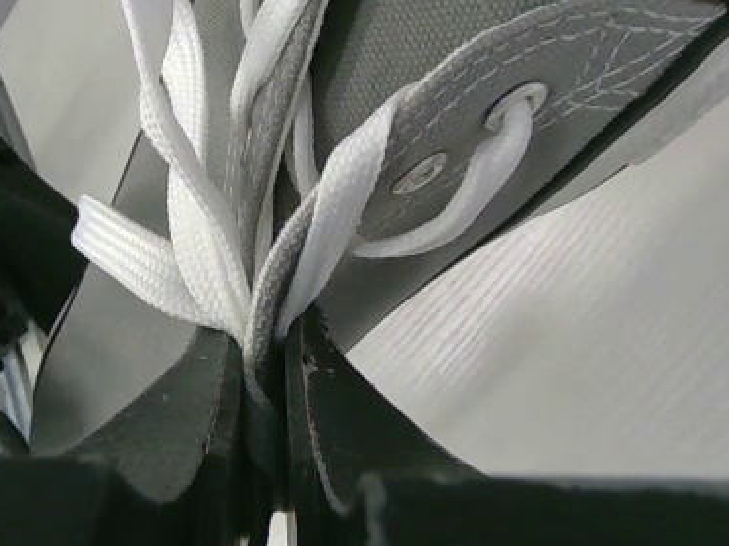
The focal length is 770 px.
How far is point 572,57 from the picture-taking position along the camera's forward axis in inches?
4.66

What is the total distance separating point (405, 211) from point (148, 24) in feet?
0.179

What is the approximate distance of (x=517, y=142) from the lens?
12.6 centimetres

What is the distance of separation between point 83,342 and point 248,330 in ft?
0.291

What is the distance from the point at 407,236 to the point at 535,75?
0.034 meters

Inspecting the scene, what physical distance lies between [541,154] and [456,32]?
0.096 ft

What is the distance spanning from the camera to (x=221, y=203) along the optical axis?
0.395 feet

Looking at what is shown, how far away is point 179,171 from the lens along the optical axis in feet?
0.390

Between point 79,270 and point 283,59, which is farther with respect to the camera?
point 79,270

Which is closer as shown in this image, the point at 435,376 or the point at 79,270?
the point at 79,270

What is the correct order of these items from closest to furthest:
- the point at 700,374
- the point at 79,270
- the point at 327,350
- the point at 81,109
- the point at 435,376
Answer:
the point at 327,350
the point at 79,270
the point at 700,374
the point at 435,376
the point at 81,109

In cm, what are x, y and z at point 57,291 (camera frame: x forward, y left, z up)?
(23.9, 9.8, -0.6)

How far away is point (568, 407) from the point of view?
300 mm

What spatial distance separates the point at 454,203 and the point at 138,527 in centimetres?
10.1

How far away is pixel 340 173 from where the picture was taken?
0.113 m

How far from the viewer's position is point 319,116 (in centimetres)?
13.0

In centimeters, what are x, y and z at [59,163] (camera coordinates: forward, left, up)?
(59.0, 24.3, 8.7)

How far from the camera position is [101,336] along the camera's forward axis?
18.1 cm

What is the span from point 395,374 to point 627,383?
3.99 inches

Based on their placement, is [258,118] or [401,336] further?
[401,336]

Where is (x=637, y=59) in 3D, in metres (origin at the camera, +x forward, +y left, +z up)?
(0.123, -0.043, 0.034)

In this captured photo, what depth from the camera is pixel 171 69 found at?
0.415 feet

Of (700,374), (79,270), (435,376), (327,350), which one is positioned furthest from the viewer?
(435,376)
